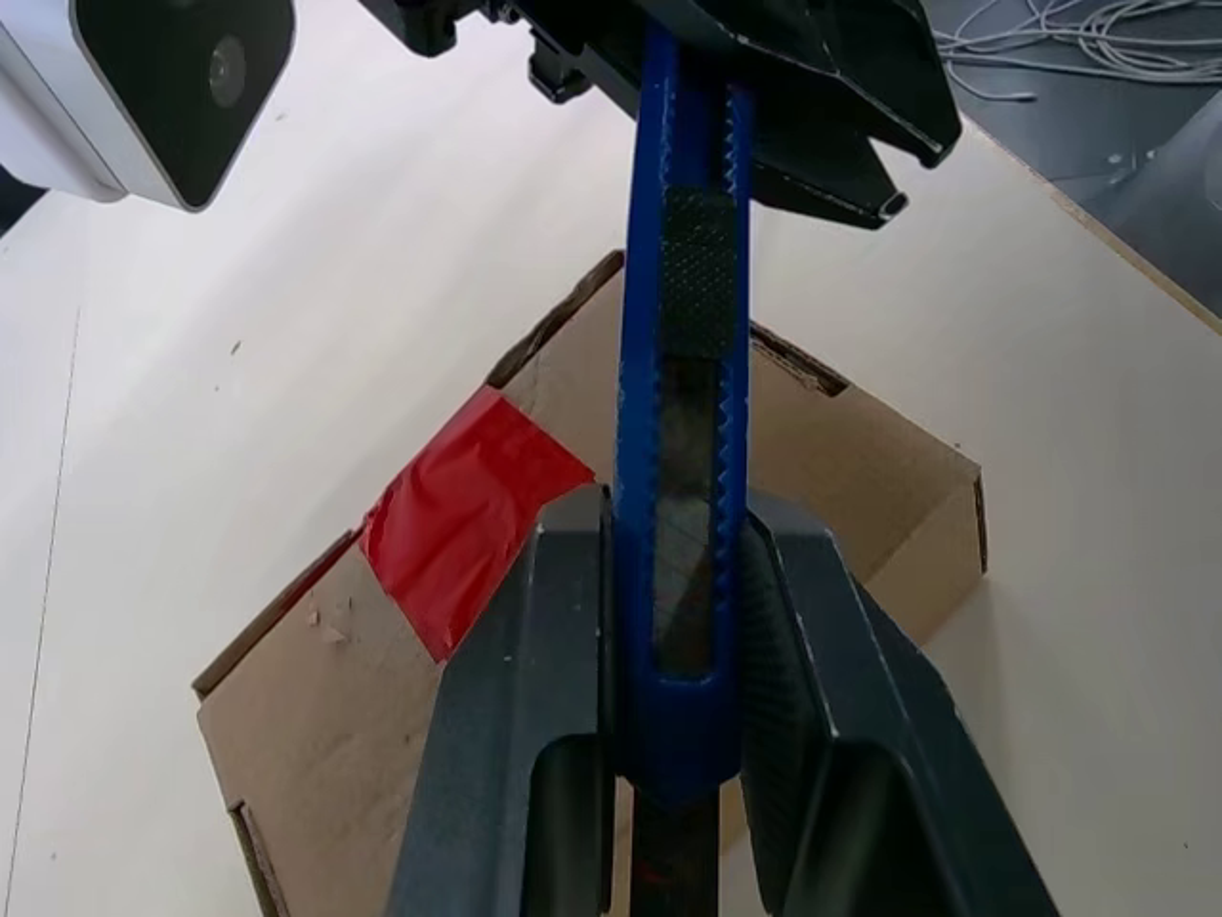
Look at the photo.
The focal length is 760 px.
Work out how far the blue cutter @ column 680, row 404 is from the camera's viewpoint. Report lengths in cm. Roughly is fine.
9 centimeters
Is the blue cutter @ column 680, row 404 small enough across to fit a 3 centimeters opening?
yes
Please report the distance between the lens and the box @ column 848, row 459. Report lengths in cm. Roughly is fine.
14 centimeters
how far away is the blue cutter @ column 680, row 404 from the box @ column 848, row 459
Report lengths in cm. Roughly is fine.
6 centimeters
